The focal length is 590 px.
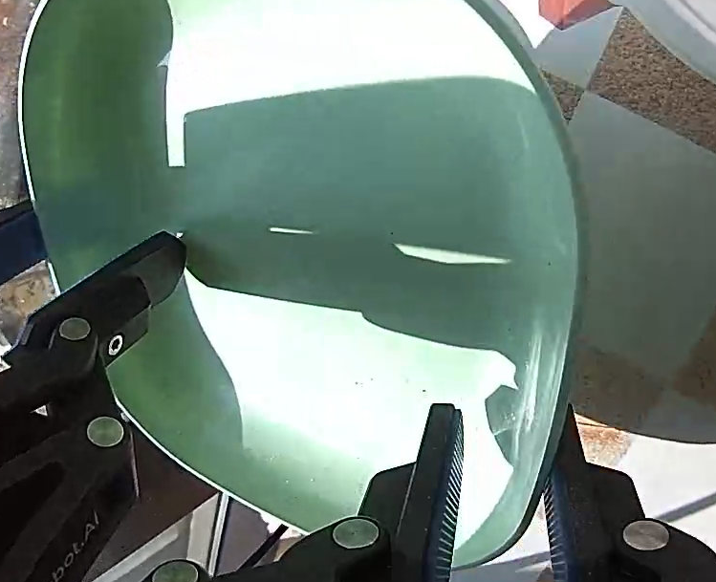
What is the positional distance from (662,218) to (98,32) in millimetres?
168

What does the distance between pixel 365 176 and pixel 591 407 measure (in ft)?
0.36

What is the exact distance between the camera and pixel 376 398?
15.0 centimetres

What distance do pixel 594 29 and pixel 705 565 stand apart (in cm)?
15.3

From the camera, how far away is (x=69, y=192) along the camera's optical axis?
0.16 metres

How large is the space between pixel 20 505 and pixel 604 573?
0.10 metres

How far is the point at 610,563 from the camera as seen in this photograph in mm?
71

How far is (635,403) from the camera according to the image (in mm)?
173

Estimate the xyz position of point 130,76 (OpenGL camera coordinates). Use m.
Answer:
(-0.065, 0.057, -0.147)

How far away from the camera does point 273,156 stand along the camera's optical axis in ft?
0.47

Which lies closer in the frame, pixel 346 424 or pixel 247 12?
pixel 247 12

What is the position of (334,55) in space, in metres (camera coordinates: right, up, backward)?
(-0.007, 0.050, -0.120)

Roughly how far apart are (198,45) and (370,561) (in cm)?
12.2

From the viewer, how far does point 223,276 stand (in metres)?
0.17

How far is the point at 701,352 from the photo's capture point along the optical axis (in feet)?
0.52

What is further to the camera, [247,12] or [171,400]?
[171,400]

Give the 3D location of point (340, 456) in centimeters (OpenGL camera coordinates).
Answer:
(-0.6, -4.5, -15.9)

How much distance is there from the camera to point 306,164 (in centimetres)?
14.1

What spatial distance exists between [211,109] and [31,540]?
111 millimetres

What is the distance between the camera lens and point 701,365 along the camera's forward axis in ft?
0.52
